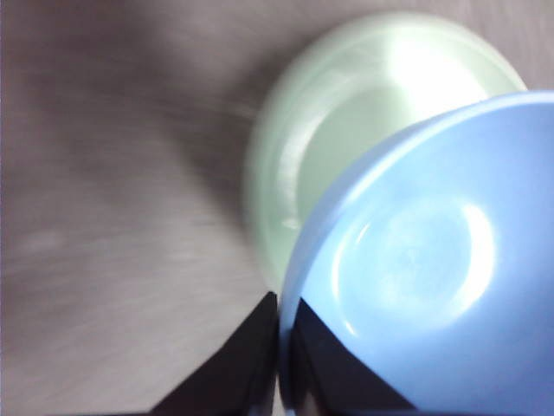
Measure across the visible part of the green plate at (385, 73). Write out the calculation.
Actual span ≈ 18.5 cm
Opposite edges: (248, 207), (465, 29)
Span in the image = sqrt((465 - 248)^2 + (207 - 29)^2) = 281 px
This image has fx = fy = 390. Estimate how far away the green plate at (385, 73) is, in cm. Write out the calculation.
Depth = focal length * actual span / span in the image = 390 * 18.5 / 281 = 25.7 cm
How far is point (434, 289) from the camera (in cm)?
17.2
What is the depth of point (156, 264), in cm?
21.9
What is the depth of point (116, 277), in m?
0.21
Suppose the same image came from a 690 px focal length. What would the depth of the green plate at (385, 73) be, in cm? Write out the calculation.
Depth = focal length * actual span / span in the image = 690 * 18.5 / 281 = 45.4 cm
